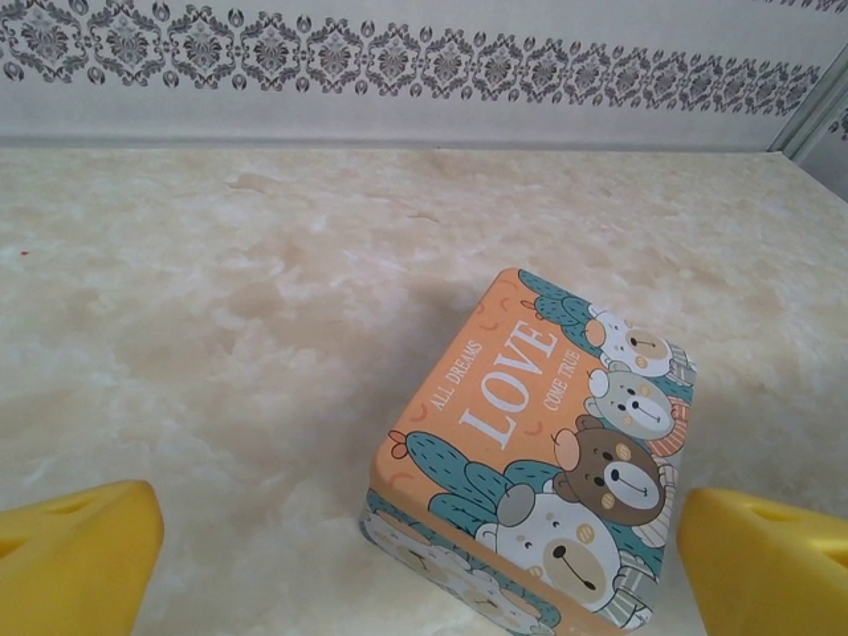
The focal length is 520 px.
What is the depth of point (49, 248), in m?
0.37
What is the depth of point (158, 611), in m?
0.23
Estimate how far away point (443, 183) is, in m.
0.52
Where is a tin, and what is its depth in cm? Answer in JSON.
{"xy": [530, 437], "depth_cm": 24.9}
